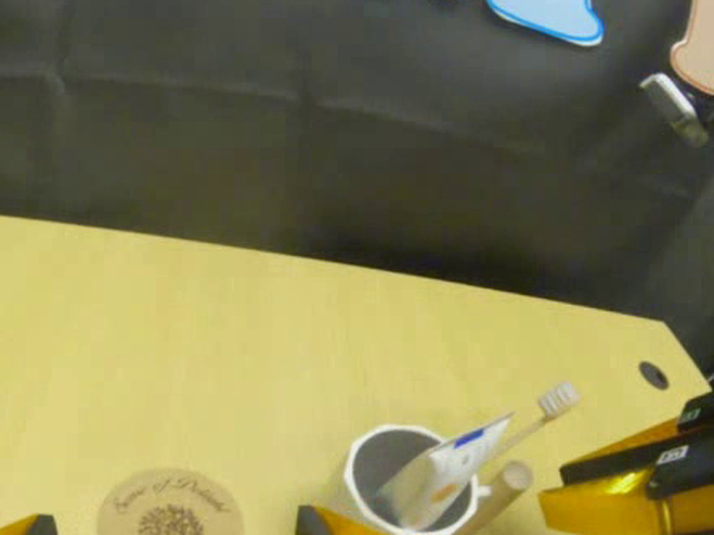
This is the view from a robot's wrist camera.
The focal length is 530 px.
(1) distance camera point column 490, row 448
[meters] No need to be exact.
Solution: The distance between the lens and point column 490, row 448 is 0.21 m.
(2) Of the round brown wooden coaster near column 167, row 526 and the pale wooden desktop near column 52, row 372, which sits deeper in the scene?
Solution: From the camera's viewpoint, the farther of the round brown wooden coaster near column 167, row 526 and the pale wooden desktop near column 52, row 372 is the pale wooden desktop.
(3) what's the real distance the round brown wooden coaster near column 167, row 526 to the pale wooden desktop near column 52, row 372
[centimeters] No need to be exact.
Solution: The actual distance between the round brown wooden coaster near column 167, row 526 and the pale wooden desktop near column 52, row 372 is close to 19 cm.
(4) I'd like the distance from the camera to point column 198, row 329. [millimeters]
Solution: Point column 198, row 329 sits 480 mm from the camera.
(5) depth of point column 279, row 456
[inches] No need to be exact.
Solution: The z-distance from the camera to point column 279, row 456 is 15 in.
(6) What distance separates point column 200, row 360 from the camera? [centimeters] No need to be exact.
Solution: Point column 200, row 360 lies at roughly 45 cm from the camera.
